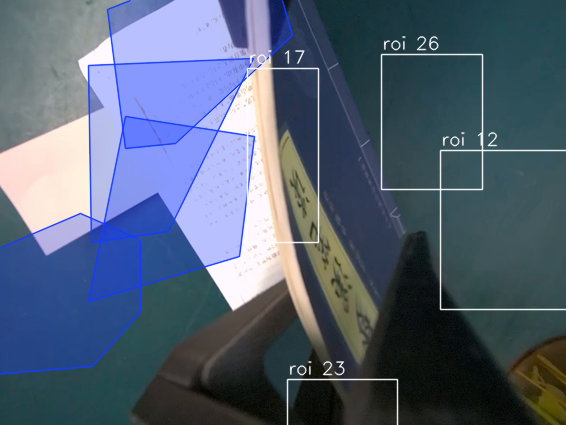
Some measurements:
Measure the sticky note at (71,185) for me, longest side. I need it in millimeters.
84

